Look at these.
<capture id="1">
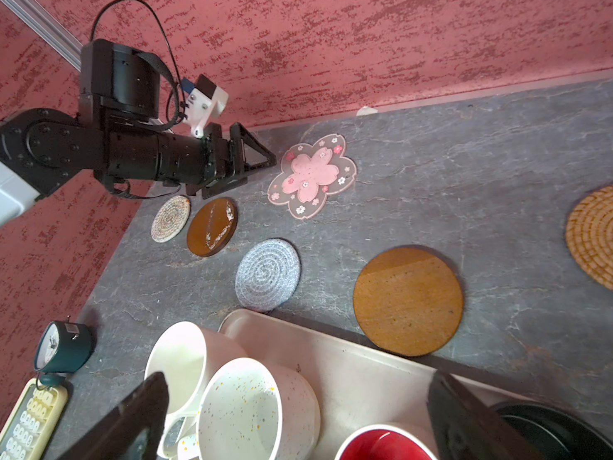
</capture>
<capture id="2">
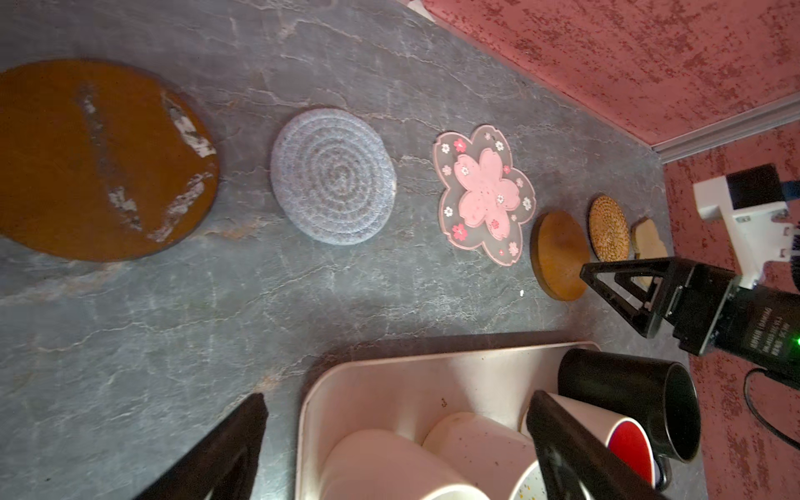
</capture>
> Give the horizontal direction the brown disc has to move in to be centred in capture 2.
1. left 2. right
2. right
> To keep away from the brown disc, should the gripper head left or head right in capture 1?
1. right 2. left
2. left
